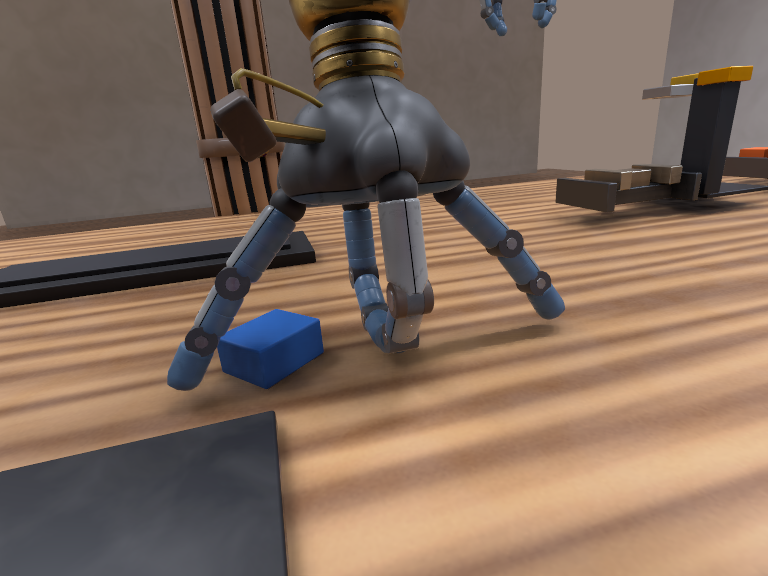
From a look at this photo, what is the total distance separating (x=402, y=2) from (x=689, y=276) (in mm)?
388

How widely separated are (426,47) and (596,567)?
8256mm

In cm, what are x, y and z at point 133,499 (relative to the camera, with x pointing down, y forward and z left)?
(9.5, 18.9, 11.3)

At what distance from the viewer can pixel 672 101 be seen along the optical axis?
15.320ft

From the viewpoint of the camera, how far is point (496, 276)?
47.5cm

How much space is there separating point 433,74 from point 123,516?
8.23m

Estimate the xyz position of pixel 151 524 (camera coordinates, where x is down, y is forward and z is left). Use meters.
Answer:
(0.099, 0.176, 0.097)

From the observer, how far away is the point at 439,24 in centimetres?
715.6

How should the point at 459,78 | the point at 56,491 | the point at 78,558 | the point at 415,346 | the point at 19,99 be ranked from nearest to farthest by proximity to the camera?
the point at 78,558 → the point at 56,491 → the point at 415,346 → the point at 19,99 → the point at 459,78

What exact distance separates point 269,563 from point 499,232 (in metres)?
0.24

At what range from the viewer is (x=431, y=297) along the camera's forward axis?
0.23m

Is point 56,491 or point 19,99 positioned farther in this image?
point 19,99

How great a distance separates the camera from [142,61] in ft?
20.21

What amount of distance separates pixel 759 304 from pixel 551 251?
227 millimetres

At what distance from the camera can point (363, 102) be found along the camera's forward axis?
0.25 metres

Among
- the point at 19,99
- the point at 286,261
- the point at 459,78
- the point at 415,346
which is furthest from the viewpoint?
the point at 459,78

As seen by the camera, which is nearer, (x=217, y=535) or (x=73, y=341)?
(x=217, y=535)

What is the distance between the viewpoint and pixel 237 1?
929mm

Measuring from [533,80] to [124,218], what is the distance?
7.55 metres

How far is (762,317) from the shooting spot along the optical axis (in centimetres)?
33.7

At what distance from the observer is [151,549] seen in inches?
6.48

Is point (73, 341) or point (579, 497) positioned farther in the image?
point (73, 341)

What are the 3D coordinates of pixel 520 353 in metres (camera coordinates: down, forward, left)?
(0.048, 0.310, -0.101)
